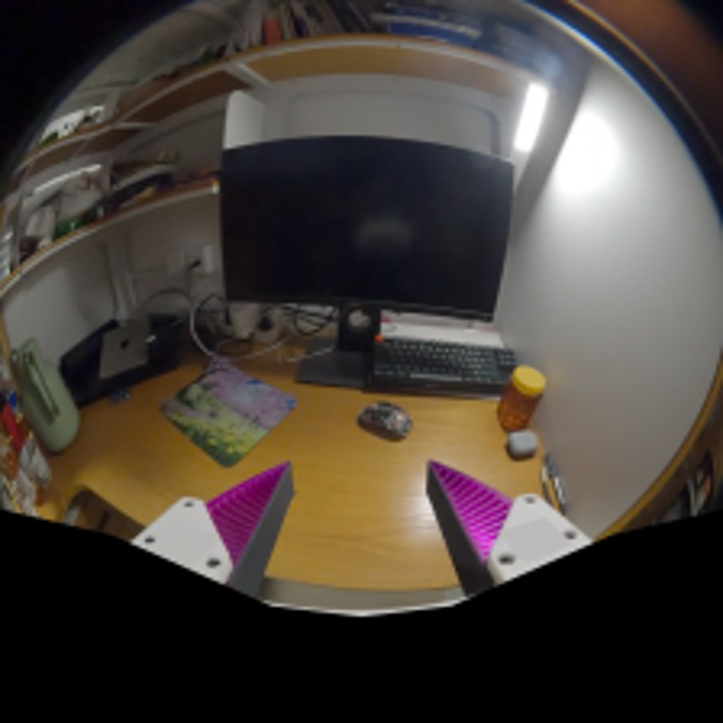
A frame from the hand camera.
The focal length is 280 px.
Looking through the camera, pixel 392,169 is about 40.2cm away.
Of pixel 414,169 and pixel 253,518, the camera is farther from pixel 414,169.
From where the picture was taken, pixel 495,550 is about 6.8cm away.
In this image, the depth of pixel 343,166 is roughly 40.3cm.
